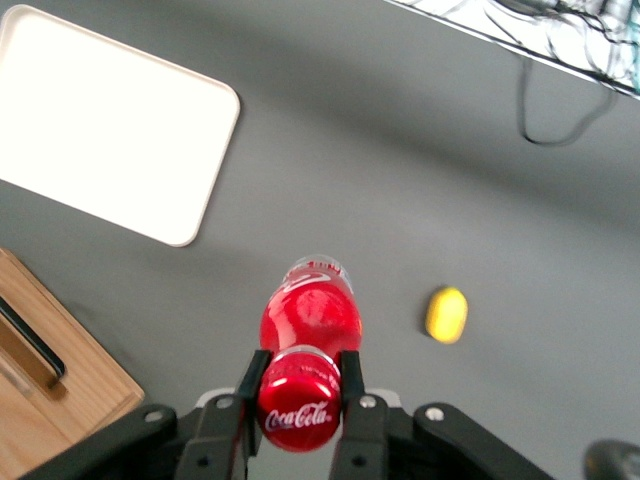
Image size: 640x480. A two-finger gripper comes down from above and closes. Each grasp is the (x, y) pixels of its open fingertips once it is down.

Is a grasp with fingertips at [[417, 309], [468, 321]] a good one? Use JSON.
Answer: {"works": true}

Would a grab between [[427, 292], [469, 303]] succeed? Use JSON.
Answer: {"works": true}

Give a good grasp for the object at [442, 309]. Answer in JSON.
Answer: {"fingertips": [[418, 310], [468, 313]]}

